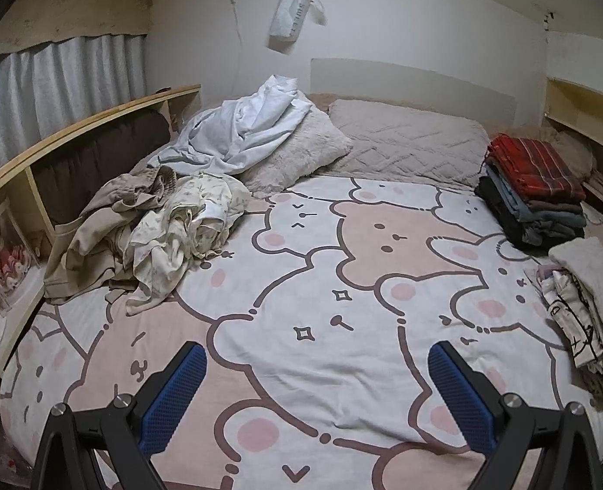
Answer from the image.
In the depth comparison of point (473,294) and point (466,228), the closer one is point (473,294).
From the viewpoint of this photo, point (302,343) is 33.7 centimetres away.
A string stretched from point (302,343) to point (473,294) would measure 30.2 centimetres.
